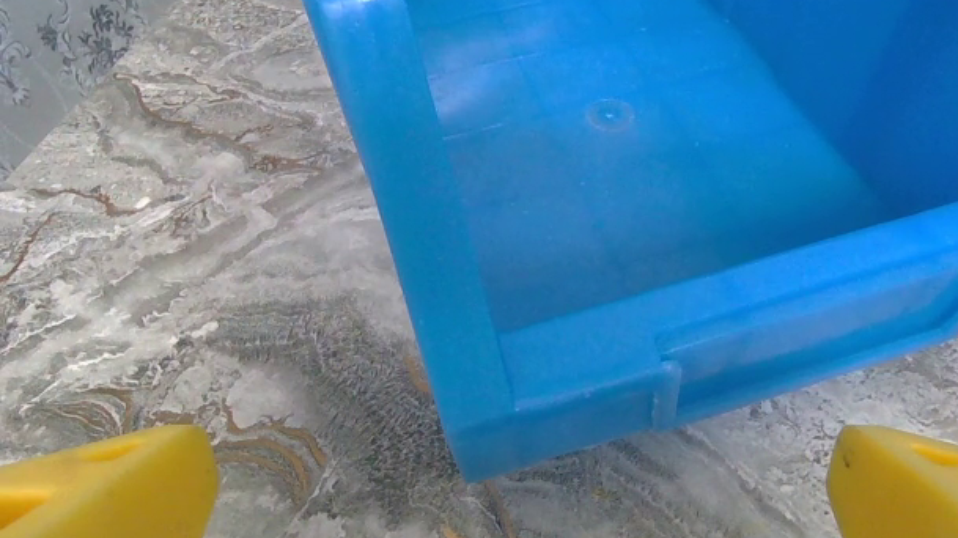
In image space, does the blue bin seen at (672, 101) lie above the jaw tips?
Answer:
Yes.
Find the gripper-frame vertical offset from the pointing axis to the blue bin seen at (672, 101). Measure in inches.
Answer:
Up: 0.7 inches.
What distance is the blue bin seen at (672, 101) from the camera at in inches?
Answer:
Around 8.7 inches.
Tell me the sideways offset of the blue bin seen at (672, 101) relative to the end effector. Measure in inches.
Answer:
Right: 2.2 inches.
